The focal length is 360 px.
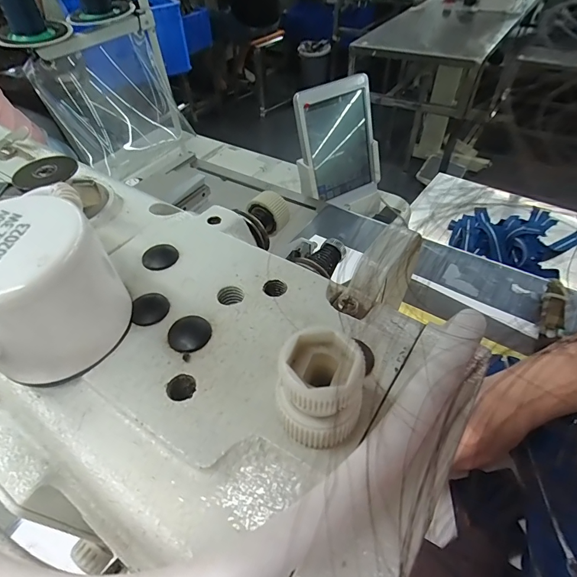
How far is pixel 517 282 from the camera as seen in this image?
45.8 cm

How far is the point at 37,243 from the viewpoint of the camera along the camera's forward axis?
81mm

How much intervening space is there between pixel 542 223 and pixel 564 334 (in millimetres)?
636

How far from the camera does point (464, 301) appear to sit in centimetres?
44.3

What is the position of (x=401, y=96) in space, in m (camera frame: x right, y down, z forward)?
(0.465, -0.795, 1.547)

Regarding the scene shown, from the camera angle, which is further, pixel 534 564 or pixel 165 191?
pixel 165 191

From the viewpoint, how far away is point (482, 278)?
1.536 feet

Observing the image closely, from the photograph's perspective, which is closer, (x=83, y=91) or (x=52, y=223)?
(x=52, y=223)

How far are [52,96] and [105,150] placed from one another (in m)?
0.123

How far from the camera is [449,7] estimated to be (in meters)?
1.844

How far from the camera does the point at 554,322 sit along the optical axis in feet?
1.335

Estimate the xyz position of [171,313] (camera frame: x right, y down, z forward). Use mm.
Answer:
(-35, 8, 108)

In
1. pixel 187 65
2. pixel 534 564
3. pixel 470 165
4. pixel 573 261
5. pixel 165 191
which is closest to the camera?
pixel 534 564

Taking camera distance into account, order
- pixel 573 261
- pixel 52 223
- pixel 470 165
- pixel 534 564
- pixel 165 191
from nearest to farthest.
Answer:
pixel 52 223 → pixel 534 564 → pixel 165 191 → pixel 573 261 → pixel 470 165

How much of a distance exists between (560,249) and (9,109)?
4.902ft

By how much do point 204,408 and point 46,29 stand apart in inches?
31.50

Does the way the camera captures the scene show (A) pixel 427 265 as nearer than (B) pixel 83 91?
Yes

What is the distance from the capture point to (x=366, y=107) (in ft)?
2.165

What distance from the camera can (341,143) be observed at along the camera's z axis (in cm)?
66.2

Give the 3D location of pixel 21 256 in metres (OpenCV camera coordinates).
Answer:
(-0.059, -0.007, 0.078)

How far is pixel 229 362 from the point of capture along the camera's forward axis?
0.097 m

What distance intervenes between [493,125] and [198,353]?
2.600 m

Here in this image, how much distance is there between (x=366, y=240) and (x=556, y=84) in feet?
7.747
